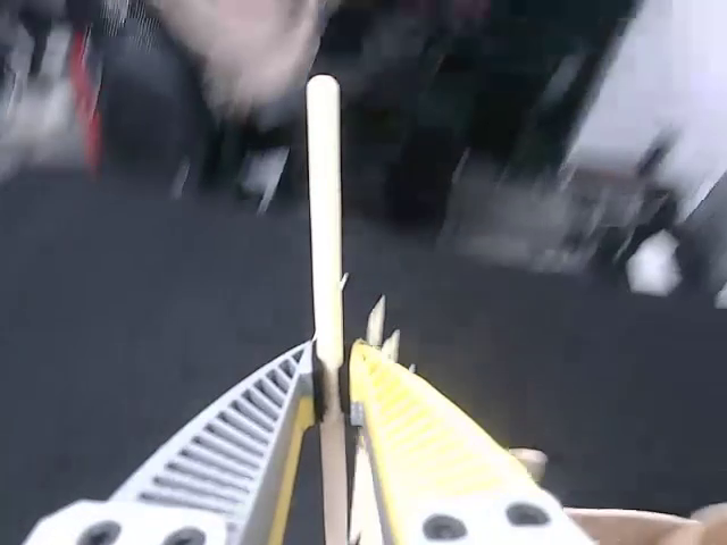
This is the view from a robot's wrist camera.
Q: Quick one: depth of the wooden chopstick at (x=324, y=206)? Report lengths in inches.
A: Roughly 4.7 inches.
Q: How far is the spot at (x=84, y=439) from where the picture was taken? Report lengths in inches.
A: Roughly 14.5 inches.
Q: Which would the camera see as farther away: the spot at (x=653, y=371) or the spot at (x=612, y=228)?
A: The spot at (x=612, y=228).
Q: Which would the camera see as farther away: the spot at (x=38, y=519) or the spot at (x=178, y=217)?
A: The spot at (x=178, y=217).
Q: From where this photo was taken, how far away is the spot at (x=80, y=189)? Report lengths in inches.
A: Roughly 21.6 inches.
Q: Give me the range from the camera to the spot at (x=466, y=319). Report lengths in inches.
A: Roughly 18.6 inches.
